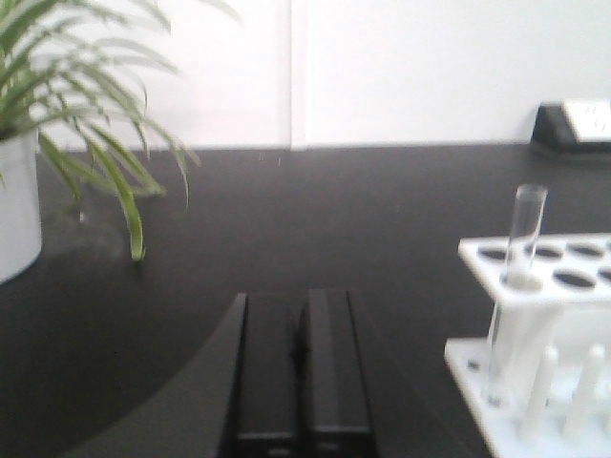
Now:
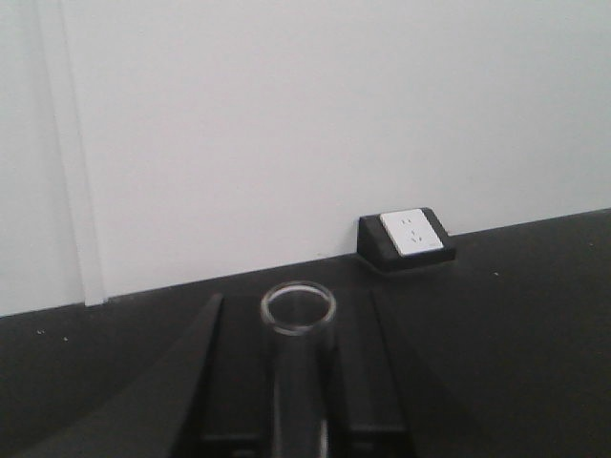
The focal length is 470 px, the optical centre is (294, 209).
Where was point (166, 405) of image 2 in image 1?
on the gripper
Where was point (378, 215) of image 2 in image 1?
[561, 102]
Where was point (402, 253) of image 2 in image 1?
[580, 139]
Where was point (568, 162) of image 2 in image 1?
out of view
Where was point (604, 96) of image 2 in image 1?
out of view
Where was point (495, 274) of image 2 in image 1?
out of view
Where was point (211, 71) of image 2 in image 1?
out of view
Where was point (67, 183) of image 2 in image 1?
[291, 41]
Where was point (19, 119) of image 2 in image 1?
out of view
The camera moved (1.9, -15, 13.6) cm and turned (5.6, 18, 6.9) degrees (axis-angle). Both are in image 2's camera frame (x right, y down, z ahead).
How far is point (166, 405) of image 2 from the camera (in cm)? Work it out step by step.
Match in image 1: it moves with the camera, so can't triangulate
Estimated depth ~ 7.7 cm
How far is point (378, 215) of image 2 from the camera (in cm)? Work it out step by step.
Match in image 1: (561, 102)
Lens distortion: small
Corrected for the turn = (561, 102) rotated by (-5.6, -18, -6.9) degrees = (378, 140)
Parallax in y = 140 - 215 = -75 px
Pixels from centre = 140 - 209 = -69 px
Depth = (focal length * move down - pixels from centre * move ahead) / parallax = (470 * (-15) - (-69) * 13.6) / (-75) = (-7050 - (-938.4)) / (-75) = -6111.6 / (-75) = 81.5 cm
